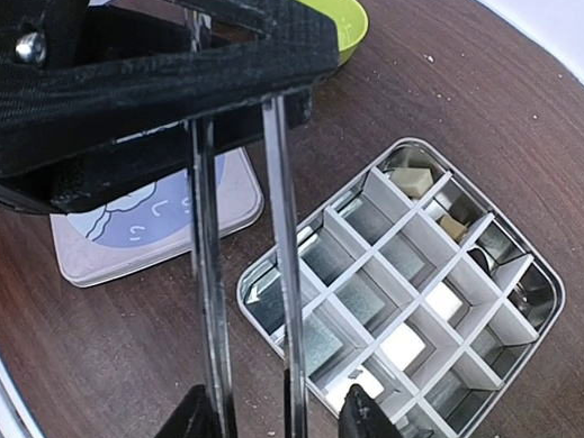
In camera coordinates, pixel (241, 300) has a depth of 23.3 cm.
From the viewpoint of this photo, pixel (324, 339) is 27.1 cm away.
Pixel (436, 208) has a depth from the camera of 29.4 cm.
